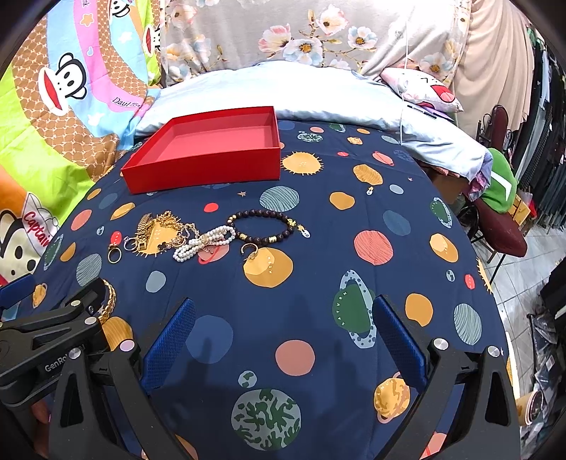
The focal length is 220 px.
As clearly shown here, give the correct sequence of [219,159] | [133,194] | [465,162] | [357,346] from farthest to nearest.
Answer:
[465,162], [133,194], [219,159], [357,346]

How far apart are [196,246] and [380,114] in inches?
22.06

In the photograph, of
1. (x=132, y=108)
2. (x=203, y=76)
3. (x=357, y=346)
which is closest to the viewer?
(x=357, y=346)

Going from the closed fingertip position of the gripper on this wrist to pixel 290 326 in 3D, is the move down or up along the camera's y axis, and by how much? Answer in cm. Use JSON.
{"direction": "down", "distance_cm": 3.5}

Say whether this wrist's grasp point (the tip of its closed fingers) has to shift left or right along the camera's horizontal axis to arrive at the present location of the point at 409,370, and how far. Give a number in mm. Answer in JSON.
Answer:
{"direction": "right", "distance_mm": 48}

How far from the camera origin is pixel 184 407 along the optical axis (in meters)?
0.117

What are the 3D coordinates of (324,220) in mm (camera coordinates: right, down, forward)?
(46, -21, 251)

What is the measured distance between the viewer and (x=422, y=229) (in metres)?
0.247

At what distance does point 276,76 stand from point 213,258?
1002 mm

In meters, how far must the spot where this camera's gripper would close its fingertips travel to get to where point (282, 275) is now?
0.073

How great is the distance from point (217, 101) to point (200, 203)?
1.425 ft

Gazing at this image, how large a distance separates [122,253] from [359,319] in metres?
0.266

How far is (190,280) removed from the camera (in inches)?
7.65

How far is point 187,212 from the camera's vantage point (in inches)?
10.15

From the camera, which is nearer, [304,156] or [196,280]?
[196,280]

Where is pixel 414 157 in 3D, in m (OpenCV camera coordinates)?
(0.370, -0.229, 0.513)

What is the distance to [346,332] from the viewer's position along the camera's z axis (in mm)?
164

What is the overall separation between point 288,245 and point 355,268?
0.072m

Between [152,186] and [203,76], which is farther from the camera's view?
[203,76]

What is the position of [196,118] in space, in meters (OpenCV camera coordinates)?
(-0.198, -0.270, 0.412)

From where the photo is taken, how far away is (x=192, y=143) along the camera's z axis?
15.56 inches

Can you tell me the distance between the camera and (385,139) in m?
0.450

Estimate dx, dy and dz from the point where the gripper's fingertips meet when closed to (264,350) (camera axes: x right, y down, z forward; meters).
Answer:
(-0.017, 0.051, 0.026)

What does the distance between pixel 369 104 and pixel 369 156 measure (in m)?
0.362

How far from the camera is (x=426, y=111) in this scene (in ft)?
2.339

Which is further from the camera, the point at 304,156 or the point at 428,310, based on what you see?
the point at 304,156

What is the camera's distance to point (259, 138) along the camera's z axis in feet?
1.312
